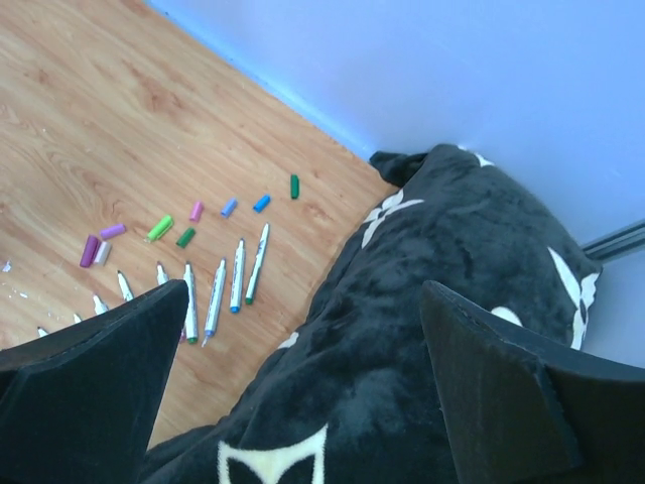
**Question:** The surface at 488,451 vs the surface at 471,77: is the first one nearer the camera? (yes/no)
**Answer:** yes

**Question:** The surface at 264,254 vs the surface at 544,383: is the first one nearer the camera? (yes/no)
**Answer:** no

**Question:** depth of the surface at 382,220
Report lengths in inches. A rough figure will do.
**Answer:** 22 in

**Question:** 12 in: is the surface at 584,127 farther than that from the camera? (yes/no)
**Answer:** yes

